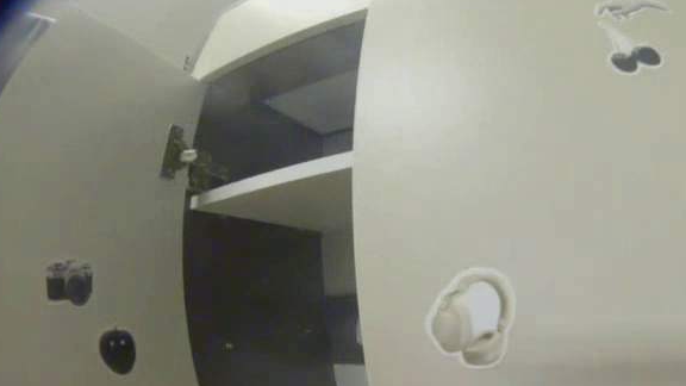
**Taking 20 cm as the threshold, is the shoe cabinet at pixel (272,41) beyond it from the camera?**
yes

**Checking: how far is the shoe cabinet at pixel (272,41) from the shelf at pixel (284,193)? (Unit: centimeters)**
19 cm

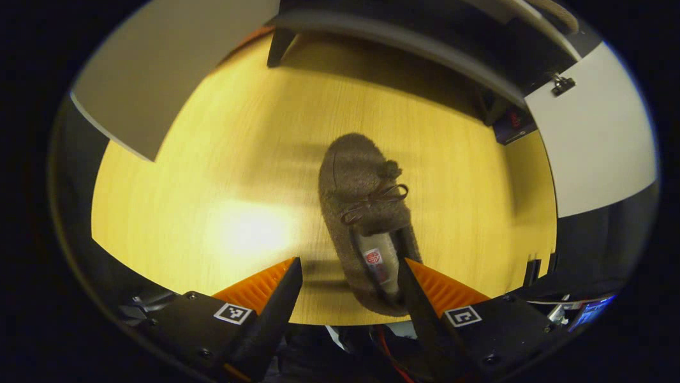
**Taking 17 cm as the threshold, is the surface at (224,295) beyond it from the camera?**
no

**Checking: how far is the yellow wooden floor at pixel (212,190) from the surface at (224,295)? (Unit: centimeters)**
18 cm

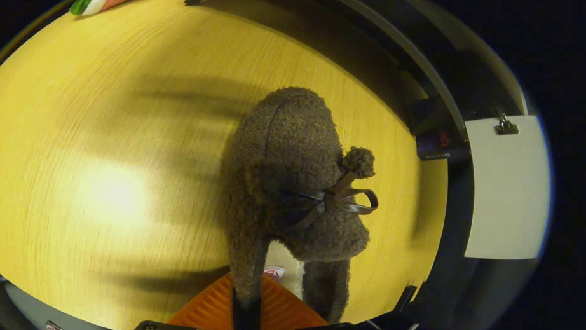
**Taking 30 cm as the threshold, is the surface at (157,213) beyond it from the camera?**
no

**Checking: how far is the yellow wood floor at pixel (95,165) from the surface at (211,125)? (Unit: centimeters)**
11 cm

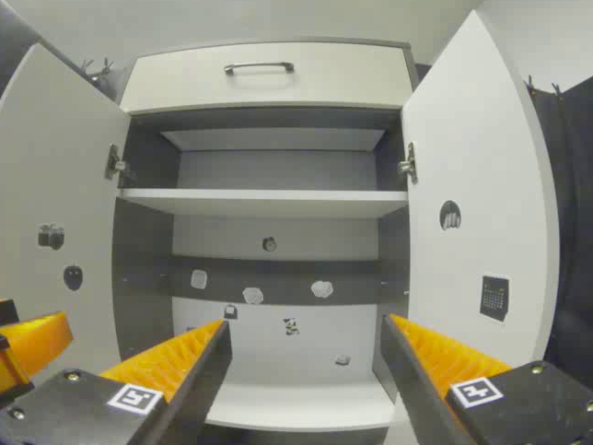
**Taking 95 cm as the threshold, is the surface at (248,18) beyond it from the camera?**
yes

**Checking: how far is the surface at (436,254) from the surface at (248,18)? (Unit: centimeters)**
254 cm

